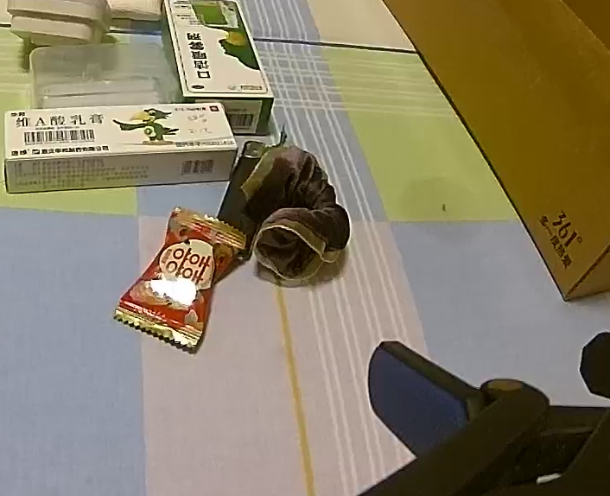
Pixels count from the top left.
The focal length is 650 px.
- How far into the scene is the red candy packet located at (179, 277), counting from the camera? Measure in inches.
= 11.7
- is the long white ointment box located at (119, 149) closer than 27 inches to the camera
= yes
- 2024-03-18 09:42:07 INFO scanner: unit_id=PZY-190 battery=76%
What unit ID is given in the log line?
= PZY-190
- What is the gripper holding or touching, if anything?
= The gripper does not appear to be holding anything.
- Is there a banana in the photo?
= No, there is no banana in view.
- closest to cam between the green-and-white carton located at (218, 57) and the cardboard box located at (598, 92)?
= cardboard box
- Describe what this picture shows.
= A red and gold wrapped packet, a bunched dark cloth item, some white and green cartons and a brown cardboard box sit on a pastel checked cloth, with part of a dark gripper at the lower right.
